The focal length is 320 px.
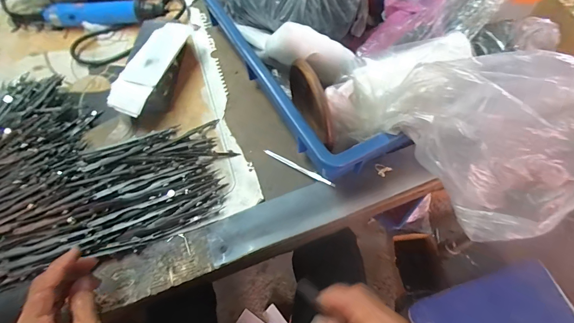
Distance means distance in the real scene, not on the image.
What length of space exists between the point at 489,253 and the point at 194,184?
3.196 feet

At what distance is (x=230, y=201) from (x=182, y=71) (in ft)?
0.77

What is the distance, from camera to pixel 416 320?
0.78 m

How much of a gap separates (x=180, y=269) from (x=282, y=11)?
33.6 centimetres

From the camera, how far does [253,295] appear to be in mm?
933

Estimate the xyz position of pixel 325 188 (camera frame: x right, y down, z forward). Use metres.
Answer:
(0.048, 0.033, 0.402)

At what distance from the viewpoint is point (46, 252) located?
34.5cm

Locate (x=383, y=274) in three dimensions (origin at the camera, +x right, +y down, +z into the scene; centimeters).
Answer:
(28.7, 33.7, 96.5)

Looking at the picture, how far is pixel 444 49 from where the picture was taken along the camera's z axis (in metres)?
0.36

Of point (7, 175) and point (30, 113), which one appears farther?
point (30, 113)

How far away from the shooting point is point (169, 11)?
0.55 m

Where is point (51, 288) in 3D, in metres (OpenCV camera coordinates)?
(-0.195, 0.105, 0.268)

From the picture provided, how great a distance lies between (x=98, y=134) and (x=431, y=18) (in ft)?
1.55

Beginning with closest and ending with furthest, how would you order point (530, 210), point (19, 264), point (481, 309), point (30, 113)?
point (530, 210) → point (19, 264) → point (30, 113) → point (481, 309)

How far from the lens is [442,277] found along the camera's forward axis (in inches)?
36.21

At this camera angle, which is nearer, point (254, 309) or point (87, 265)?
point (87, 265)

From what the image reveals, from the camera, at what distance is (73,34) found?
548 millimetres

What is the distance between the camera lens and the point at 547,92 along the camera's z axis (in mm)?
292

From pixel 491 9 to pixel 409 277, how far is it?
2.962 ft

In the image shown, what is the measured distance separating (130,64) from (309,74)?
0.870ft

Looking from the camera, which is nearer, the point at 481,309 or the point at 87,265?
the point at 87,265

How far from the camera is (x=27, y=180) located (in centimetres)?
36.0

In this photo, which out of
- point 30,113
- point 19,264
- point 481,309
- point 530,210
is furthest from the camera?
point 481,309
